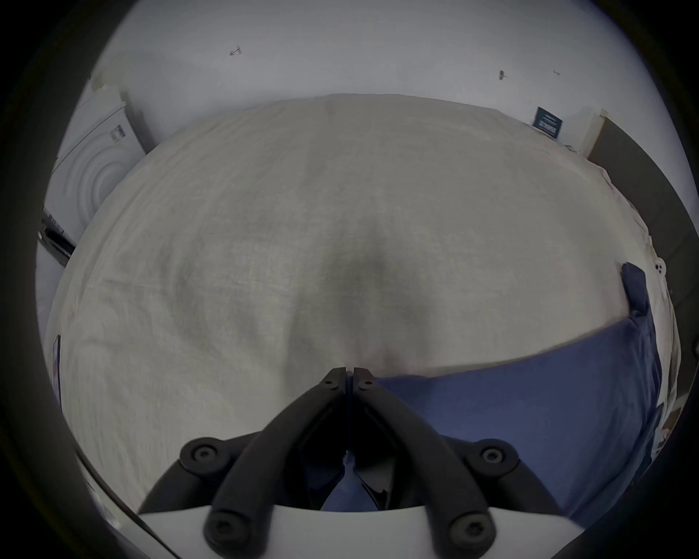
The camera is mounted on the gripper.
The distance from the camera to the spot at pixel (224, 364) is 11.5cm.
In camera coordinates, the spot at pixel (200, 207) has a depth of 19.2cm.
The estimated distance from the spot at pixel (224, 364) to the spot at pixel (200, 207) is 18.7cm.
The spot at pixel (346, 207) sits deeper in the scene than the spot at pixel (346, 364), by 5.8cm.
